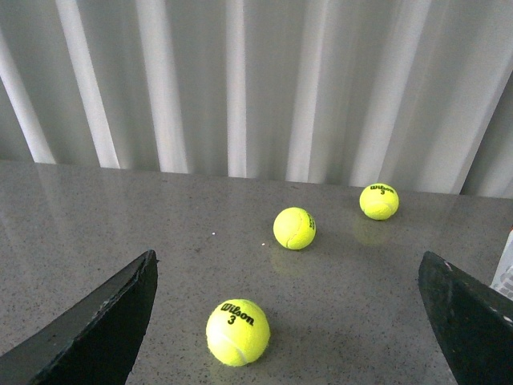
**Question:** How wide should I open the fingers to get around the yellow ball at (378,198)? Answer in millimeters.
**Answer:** 67 millimeters

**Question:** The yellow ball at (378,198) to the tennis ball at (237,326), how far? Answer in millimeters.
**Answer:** 371 millimeters

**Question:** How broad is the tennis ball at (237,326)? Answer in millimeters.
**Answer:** 67 millimeters

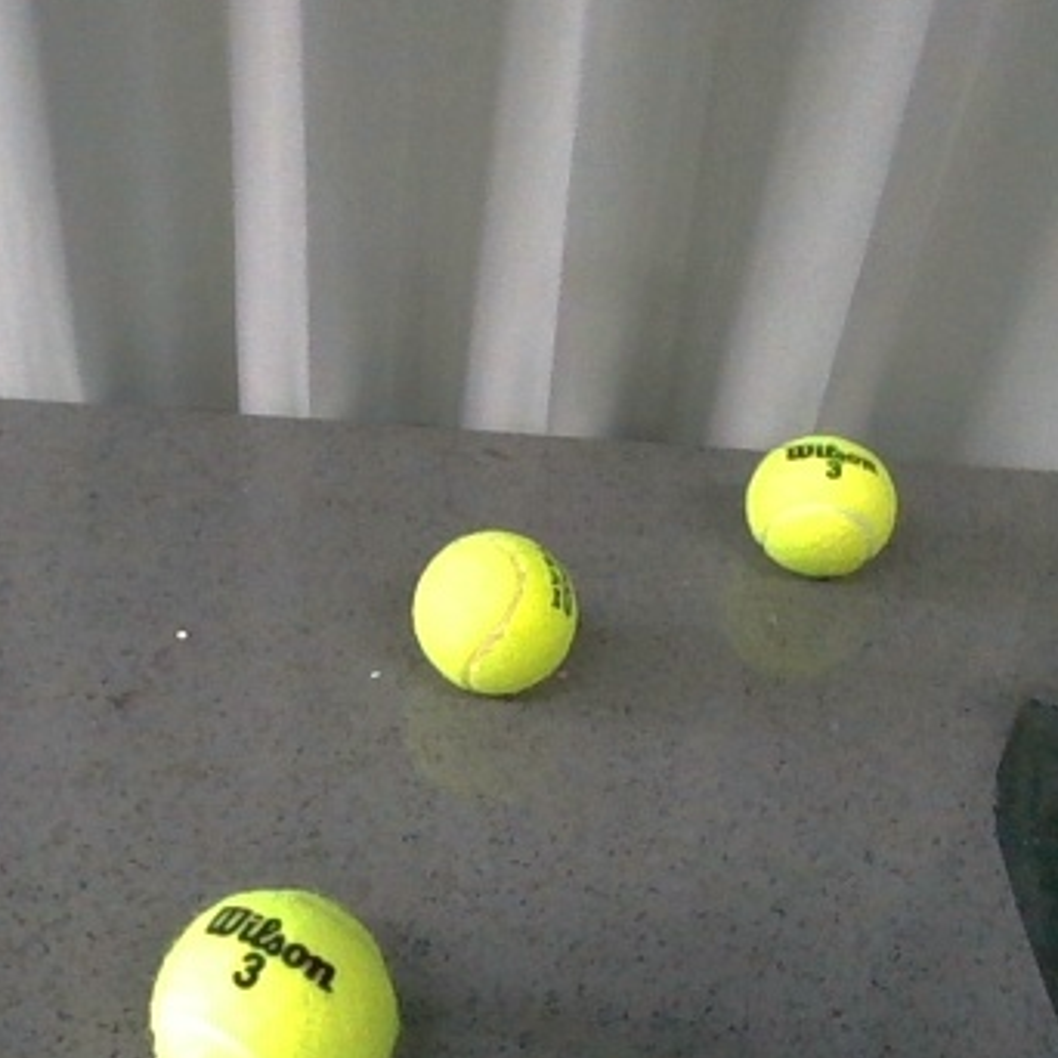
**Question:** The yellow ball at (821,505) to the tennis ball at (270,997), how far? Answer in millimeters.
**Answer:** 369 millimeters

